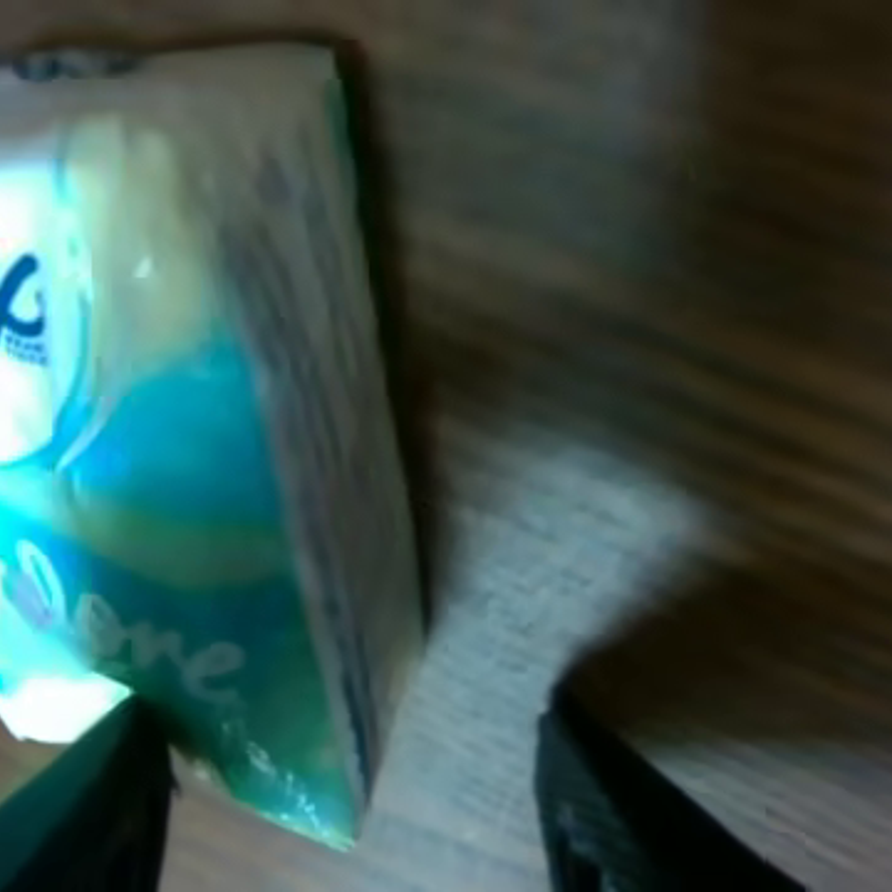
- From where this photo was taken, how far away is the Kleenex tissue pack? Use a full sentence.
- From the lens, the Kleenex tissue pack is about 62 mm away.
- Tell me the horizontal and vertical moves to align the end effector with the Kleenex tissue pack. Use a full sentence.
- Pointing the fingers straight at the Kleenex tissue pack calls for a shift of 22 mm to the left and 47 mm up.
